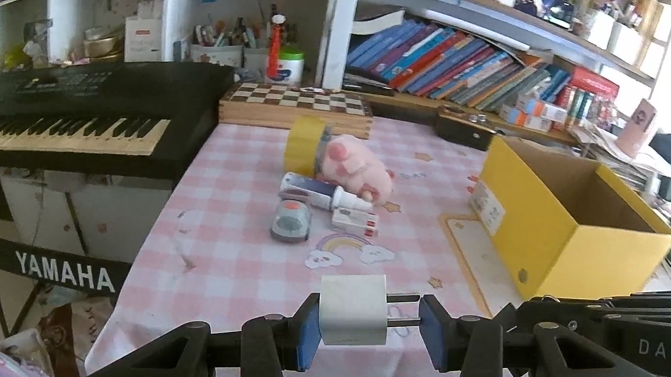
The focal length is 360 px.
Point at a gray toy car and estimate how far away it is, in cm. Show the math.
Pixel: (290, 225)
Opposite edges: (287, 242), (297, 201)
Span in pixels = √((297 − 287)² + (242 − 201)²) = 42 px
True span ≈ 4.6 cm
Depth = focal length × true span / span in pixels = 360 × 4.6 / 42 = 39.4 cm
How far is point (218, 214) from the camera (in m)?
0.404
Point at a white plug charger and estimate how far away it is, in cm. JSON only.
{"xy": [353, 311], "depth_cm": 13.6}
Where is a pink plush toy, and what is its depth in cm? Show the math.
Pixel: (354, 170)
Opposite edges: (325, 151), (392, 184)
Span in pixels = √((392 − 325)² + (184 − 151)²) = 75 px
True span ≈ 9.8 cm
Depth = focal length × true span / span in pixels = 360 × 9.8 / 75 = 47.0 cm
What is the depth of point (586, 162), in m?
0.529
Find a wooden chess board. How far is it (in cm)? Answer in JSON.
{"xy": [296, 102], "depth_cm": 63.7}
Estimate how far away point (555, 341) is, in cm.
8.2
